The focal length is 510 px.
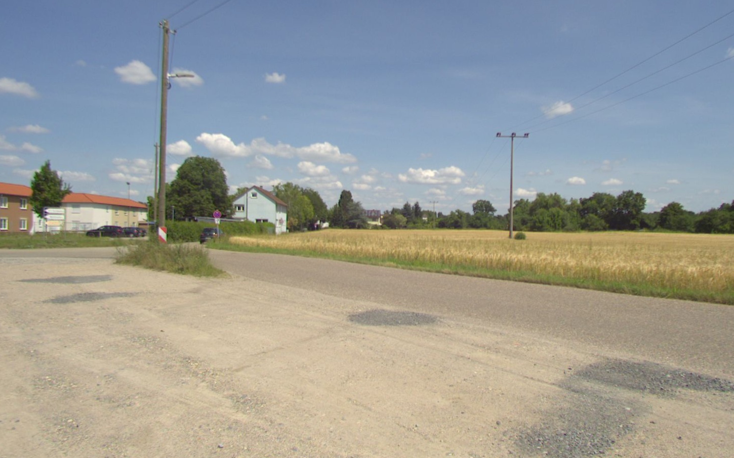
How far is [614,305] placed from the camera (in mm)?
8368

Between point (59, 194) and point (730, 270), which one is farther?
point (59, 194)

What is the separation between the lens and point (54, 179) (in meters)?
41.3

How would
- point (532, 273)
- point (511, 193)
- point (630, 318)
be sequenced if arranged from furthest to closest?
point (511, 193) > point (532, 273) > point (630, 318)

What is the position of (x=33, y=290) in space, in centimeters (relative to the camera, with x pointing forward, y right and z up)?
(1178, -745, -133)

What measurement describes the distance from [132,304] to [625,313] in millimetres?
8595

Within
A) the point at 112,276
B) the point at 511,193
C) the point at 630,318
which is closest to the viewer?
the point at 630,318

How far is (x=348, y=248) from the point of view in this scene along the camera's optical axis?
73.2 ft

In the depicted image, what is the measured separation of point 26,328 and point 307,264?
34.7 ft

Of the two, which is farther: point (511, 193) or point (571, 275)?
point (511, 193)

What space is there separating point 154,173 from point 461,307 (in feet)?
152

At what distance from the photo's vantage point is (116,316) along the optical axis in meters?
8.35

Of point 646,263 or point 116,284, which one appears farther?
point 116,284

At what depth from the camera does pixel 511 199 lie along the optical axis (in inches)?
2337

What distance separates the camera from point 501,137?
59.6 meters

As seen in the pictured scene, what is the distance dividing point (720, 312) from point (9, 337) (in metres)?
10.3

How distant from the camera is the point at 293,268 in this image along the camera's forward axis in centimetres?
1620

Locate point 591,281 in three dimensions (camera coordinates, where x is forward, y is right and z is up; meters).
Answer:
(11.38, 5.18, -1.18)

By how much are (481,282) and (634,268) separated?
3621 millimetres

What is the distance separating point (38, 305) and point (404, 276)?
8076 mm

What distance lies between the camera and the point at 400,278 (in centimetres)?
1296

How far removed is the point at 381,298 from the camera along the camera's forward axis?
32.2 ft

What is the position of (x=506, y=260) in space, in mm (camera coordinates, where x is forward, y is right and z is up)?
(14608, 4115, -888)
